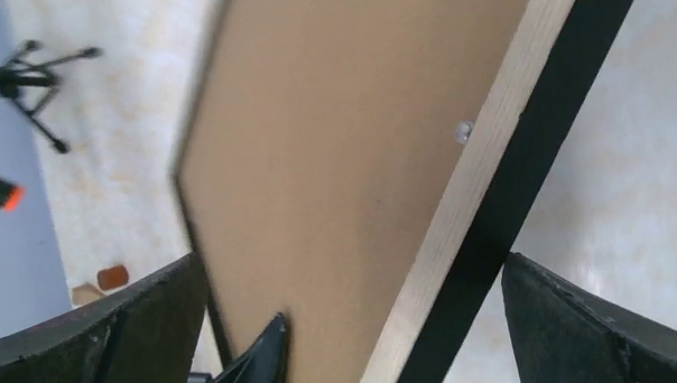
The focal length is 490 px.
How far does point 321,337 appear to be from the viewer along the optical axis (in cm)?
20.6

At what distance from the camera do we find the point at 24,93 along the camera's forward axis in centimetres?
69.8

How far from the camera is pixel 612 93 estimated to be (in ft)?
1.048

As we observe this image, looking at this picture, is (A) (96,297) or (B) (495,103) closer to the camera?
(B) (495,103)

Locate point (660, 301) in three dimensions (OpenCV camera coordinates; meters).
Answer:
(0.220, 0.075, 0.315)

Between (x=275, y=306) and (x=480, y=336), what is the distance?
214 mm

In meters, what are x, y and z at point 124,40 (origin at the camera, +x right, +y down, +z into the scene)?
(-0.269, -0.190, 0.626)

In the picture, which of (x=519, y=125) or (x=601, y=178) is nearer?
(x=519, y=125)

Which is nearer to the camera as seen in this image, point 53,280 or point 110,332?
point 110,332

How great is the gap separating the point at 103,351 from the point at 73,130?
726mm

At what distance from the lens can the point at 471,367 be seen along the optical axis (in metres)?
0.402

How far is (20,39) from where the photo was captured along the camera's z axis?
782mm

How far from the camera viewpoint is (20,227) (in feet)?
2.641

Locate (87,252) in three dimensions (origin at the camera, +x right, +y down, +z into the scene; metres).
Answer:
(-0.369, 0.090, 0.733)

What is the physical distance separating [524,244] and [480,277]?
250 millimetres

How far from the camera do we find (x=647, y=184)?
31.3 cm

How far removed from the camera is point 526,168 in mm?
129

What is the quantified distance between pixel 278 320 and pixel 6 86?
0.601 metres

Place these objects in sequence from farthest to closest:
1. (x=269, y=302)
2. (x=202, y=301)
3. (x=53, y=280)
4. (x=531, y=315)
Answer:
(x=53, y=280), (x=269, y=302), (x=202, y=301), (x=531, y=315)

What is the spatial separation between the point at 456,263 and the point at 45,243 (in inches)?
33.58

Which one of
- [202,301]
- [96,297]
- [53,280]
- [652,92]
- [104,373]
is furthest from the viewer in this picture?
[53,280]

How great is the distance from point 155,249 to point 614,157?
0.538 m

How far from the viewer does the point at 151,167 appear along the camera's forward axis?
0.621m
